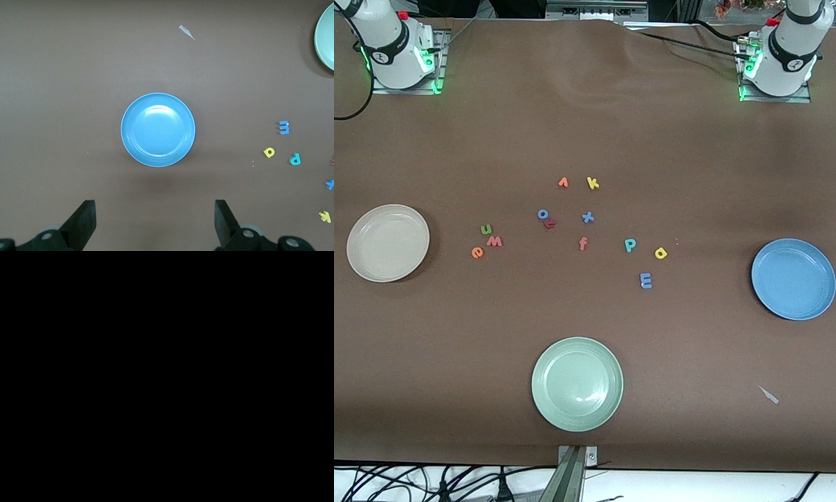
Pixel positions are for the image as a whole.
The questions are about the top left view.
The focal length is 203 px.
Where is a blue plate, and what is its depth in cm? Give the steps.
Location: (158, 129)
Edge pixels: (120, 129), (195, 129)
Span in pixels = 195 − 120 = 75 px
True span ≈ 19.7 cm
Depth = focal length × true span / span in pixels = 203 × 19.7 / 75 = 53.3 cm
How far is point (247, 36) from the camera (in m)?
0.532
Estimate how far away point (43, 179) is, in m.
0.580
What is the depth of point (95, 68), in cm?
54.8
